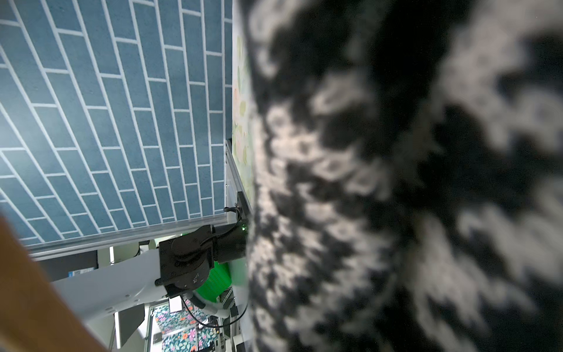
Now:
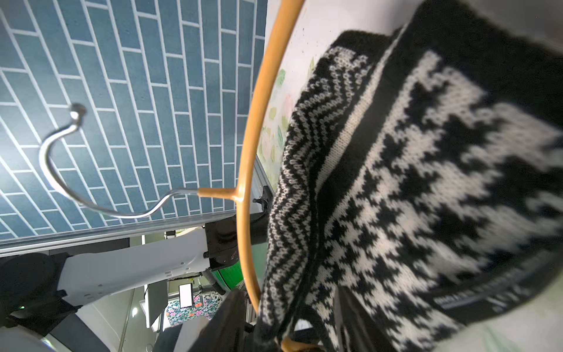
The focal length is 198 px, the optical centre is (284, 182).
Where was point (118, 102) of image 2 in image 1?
[60, 96]
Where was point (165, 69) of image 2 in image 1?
[116, 56]
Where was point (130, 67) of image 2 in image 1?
[70, 53]
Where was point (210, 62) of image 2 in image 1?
[172, 50]
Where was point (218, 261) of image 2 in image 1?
[178, 286]
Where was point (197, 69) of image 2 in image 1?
[157, 57]
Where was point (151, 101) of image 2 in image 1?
[102, 95]
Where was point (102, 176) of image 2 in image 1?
[50, 183]
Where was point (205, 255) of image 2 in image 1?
[157, 283]
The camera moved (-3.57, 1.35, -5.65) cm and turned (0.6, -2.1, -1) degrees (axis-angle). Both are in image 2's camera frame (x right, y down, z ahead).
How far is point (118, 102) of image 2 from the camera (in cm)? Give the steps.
Same point in image 1: (60, 96)
Lens distortion: small
With the camera's turn undone = (60, 96) rotated by (-0.6, 2.1, 1) degrees = (78, 98)
Parallax in x = 78 - 118 = -40 px
Pixels from centre = 78 - 284 = -206 px
Depth = (focal length × move right - pixels from centre × move ahead) / parallax = (198 × (-3.57) - (-206) × (-5.65)) / (-40) = (-706.86 - 1163.9) / (-40) = -1870.76 / (-40) = 46.8 cm
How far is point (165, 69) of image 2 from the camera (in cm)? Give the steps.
Same point in image 1: (116, 56)
Lens distortion: small, but non-square pixels can throw off triangulation
Estimated depth ≈ 46.3 cm
